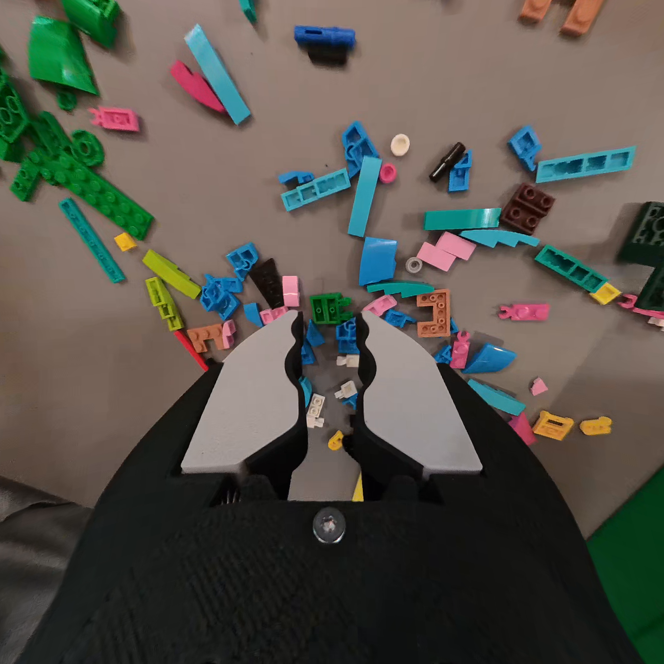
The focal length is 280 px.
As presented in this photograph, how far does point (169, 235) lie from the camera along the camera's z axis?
154 millimetres

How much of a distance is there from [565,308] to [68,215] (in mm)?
269

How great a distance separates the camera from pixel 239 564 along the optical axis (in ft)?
0.148

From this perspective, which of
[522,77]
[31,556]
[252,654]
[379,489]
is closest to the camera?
[252,654]

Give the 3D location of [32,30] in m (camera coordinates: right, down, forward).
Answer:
(-0.129, -0.130, 0.120)

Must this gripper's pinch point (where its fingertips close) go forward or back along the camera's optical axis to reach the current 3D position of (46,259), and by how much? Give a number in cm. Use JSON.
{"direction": "forward", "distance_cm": 2.7}

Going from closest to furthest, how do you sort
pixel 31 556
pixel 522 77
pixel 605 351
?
pixel 522 77, pixel 605 351, pixel 31 556

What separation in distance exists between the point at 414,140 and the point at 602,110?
0.232ft

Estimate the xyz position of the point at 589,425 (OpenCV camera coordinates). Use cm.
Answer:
(14.6, 5.3, 15.8)

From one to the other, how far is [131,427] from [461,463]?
0.820 ft

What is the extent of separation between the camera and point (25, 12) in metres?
0.123

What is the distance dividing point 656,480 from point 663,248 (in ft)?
0.494

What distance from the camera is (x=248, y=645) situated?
3.8 centimetres

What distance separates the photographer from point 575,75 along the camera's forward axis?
0.347 feet

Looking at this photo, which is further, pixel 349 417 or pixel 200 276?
pixel 349 417

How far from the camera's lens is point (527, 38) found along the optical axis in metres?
0.104

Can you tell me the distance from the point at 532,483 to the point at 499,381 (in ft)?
0.370

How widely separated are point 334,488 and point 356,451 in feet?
0.530

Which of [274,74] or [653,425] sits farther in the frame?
[653,425]

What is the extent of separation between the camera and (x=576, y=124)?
0.365 ft

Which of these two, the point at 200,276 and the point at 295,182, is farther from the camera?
the point at 200,276

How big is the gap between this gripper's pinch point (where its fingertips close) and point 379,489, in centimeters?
14.0

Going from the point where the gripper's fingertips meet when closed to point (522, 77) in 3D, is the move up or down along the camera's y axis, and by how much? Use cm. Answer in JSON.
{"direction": "up", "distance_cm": 9.1}

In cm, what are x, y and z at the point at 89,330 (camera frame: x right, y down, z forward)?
(-16.4, -0.1, 18.8)

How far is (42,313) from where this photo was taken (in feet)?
0.618

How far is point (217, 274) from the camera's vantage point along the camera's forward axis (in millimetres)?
159

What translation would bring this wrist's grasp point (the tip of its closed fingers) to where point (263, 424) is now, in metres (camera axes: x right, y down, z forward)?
(-0.017, 0.032, -0.072)
